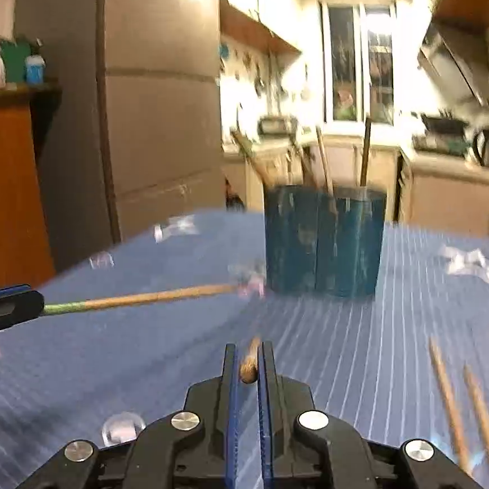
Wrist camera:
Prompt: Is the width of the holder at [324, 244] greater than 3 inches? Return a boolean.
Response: True

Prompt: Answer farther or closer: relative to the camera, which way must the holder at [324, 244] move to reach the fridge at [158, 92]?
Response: farther

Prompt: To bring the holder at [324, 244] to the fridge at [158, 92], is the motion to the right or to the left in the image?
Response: left

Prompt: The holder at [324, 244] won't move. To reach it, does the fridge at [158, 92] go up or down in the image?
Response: down

